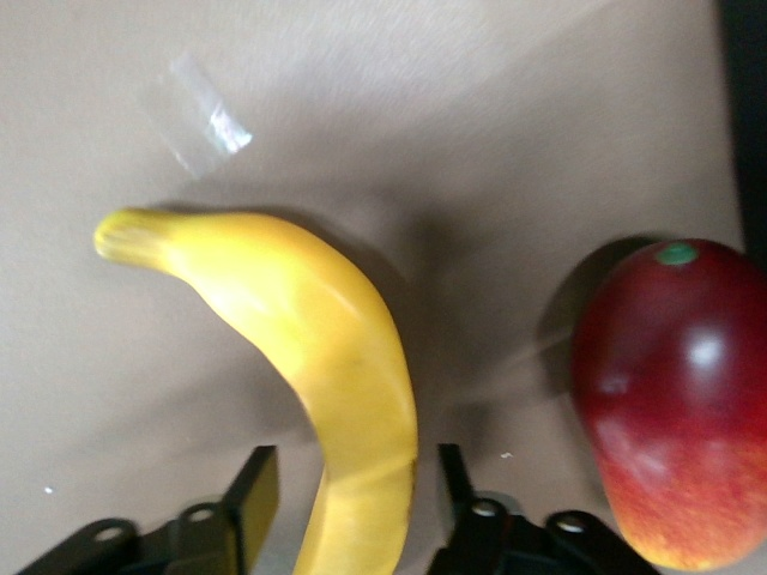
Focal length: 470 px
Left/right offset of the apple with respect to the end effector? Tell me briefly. Roughly 3.2 inches right for the apple.
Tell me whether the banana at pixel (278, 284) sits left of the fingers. Yes
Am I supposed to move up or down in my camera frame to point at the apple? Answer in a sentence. It has to go up to point at the apple.
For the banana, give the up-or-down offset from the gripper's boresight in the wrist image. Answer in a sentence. Offset is 2.7 inches up.
